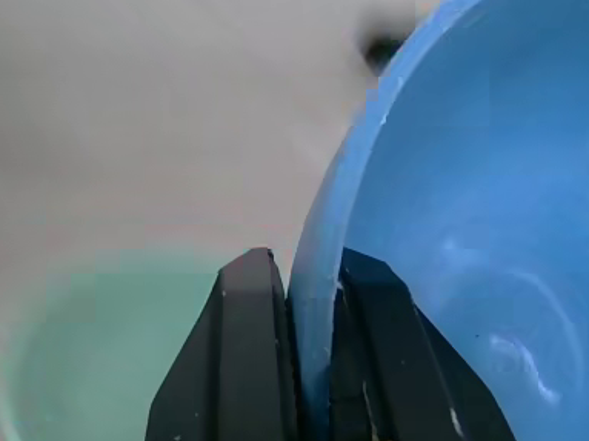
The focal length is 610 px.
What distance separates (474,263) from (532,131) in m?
0.030

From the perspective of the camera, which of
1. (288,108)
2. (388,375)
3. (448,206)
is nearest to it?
(388,375)

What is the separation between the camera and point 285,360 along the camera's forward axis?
67mm

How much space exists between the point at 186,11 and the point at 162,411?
49.7 centimetres

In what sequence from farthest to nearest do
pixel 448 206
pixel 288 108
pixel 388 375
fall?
1. pixel 288 108
2. pixel 448 206
3. pixel 388 375

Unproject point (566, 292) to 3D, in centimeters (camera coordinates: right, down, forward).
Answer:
(6.2, 1.6, 14.4)

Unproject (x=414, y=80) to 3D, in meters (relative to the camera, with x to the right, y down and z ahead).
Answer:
(0.016, -0.019, 0.085)

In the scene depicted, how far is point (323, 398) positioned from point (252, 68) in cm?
43.7

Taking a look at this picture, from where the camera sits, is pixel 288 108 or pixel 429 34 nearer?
pixel 429 34

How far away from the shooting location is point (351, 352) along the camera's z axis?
7.0cm

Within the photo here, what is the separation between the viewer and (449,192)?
12.7cm

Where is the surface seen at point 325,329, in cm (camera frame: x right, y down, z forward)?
(0.3, 1.2, 7.1)

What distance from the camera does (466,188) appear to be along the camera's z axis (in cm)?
12.9

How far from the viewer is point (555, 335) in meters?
0.143

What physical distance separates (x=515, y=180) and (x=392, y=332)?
0.078m

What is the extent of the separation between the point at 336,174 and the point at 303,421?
0.095 ft

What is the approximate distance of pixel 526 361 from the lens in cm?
14.0

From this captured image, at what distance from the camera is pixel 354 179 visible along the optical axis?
0.074 metres

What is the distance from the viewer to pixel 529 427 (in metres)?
0.137

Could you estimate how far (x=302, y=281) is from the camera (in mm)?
74

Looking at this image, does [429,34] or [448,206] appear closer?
[429,34]
